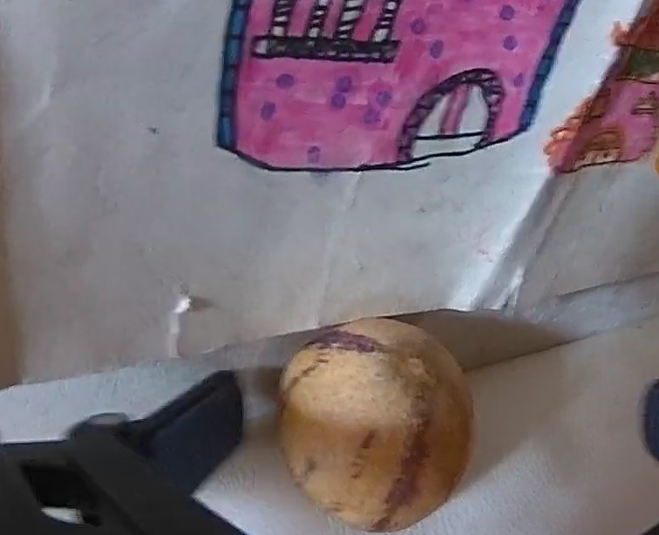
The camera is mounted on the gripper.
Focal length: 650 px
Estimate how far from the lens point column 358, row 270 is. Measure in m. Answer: 0.143 m
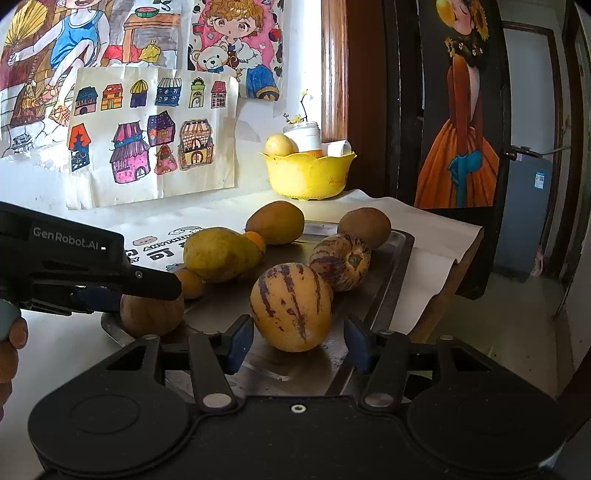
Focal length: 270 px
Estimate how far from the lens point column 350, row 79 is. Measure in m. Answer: 0.568 m
